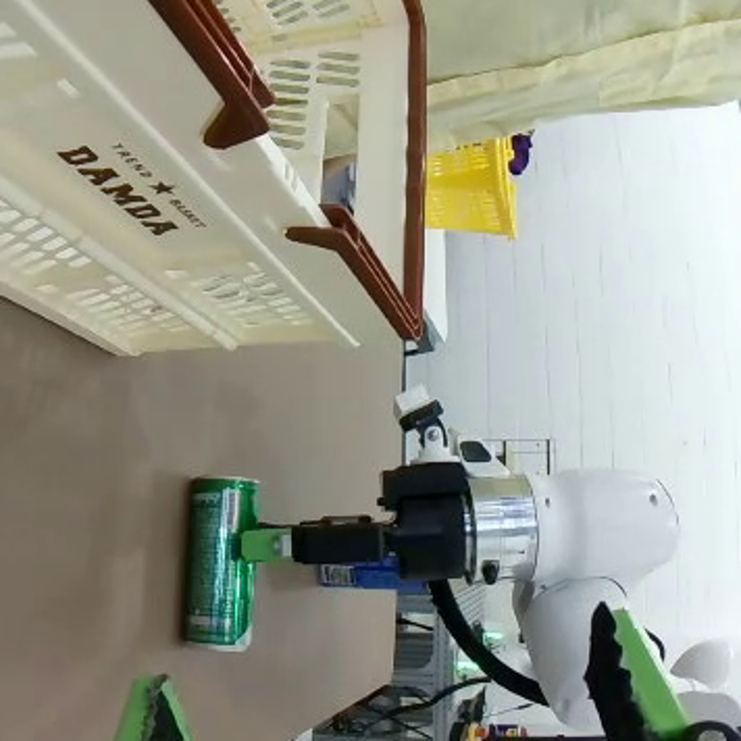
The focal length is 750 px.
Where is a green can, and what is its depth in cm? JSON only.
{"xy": [223, 510], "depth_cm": 57.0}
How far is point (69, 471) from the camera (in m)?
0.439
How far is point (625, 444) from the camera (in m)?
4.146
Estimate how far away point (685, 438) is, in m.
3.995
